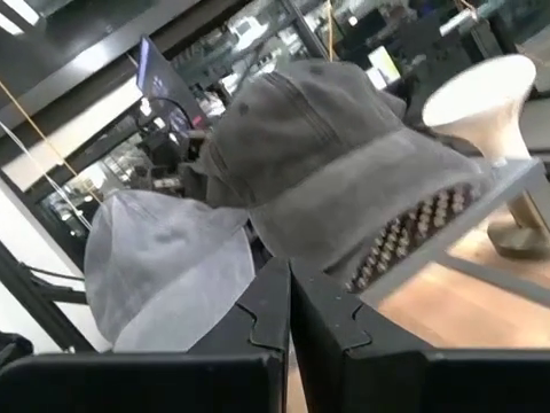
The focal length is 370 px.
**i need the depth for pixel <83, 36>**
Approximately 139.7 inches

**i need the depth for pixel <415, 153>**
Approximately 10.0 inches

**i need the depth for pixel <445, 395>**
Approximately 1.4 inches

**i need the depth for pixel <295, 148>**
Approximately 10.9 inches

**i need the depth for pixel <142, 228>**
Approximately 11.7 inches

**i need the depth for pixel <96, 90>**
Approximately 147.2 inches

